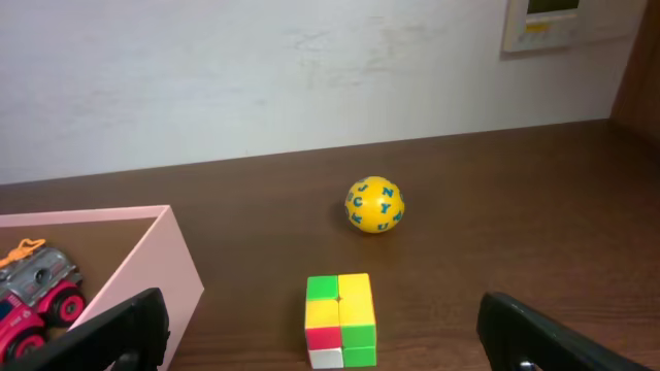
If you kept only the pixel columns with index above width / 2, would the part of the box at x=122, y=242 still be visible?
No.
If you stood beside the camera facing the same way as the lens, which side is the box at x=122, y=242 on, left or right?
Left.
